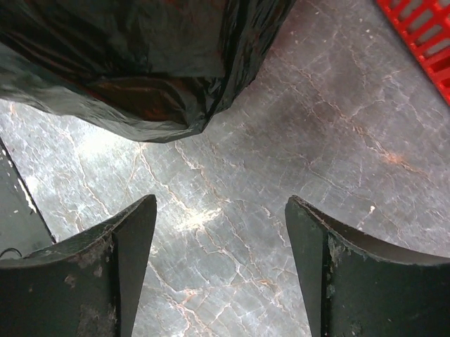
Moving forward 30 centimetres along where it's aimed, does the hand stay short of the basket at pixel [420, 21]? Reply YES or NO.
NO
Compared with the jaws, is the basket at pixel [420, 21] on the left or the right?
right
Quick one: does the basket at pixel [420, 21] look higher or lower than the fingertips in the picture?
higher
